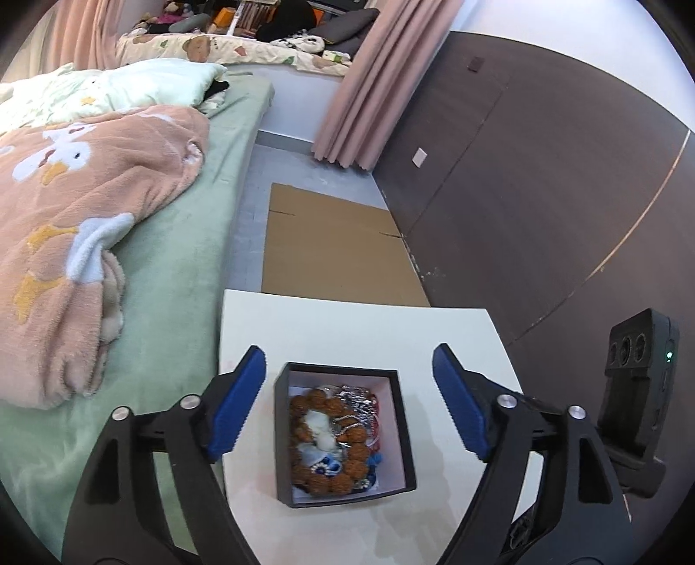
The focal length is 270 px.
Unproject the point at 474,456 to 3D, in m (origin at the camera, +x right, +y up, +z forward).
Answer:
(0.163, -0.228, 0.260)

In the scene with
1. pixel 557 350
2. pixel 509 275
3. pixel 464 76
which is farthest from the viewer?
pixel 464 76

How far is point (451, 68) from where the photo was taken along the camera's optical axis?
105.3 centimetres

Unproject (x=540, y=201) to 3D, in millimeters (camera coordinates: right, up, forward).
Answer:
(623, 249, 674)

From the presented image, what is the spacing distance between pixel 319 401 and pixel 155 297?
209 mm

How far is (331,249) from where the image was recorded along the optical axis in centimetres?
111.7

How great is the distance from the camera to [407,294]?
1.11 meters

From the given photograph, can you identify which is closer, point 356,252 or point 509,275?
point 509,275

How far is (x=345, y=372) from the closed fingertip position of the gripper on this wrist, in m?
0.11

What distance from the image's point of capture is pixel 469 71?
0.94 meters

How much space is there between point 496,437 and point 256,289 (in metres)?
0.85

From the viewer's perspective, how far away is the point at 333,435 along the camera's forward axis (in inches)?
8.20

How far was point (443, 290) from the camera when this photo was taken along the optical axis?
106.8 cm

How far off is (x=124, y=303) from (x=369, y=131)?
5.370 feet

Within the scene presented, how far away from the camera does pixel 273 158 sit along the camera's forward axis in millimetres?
1443

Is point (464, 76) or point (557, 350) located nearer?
point (557, 350)

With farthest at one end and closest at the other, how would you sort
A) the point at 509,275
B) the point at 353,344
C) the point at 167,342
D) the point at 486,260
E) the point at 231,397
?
the point at 486,260 > the point at 509,275 > the point at 353,344 > the point at 167,342 > the point at 231,397

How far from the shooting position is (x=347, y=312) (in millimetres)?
339

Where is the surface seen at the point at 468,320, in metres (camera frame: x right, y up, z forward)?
(0.209, -0.071, 0.426)

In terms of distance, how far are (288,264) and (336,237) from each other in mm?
304

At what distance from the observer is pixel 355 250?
1176mm

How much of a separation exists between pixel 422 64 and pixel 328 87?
0.58 m

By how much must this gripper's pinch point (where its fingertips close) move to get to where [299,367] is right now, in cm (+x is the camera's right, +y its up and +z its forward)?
(-3.9, -3.7, 7.7)

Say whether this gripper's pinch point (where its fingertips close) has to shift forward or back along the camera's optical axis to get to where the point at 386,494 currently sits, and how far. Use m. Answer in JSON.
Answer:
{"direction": "forward", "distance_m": 0.026}

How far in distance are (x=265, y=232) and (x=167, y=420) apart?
103.2 centimetres

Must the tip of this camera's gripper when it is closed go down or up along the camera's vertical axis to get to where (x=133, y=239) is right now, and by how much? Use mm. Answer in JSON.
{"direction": "up", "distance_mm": 87}

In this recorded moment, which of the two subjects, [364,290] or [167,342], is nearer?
[167,342]
